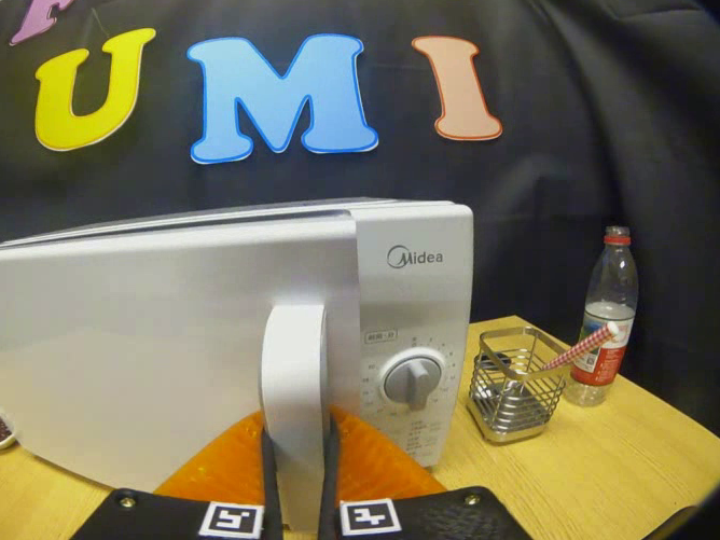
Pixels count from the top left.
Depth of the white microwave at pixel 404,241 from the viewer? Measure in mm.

178 millimetres

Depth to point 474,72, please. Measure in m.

0.630 metres

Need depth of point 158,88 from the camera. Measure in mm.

509 millimetres

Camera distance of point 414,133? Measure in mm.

626 millimetres

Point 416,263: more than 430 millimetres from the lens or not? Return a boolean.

false

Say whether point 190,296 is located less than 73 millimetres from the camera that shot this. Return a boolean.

false

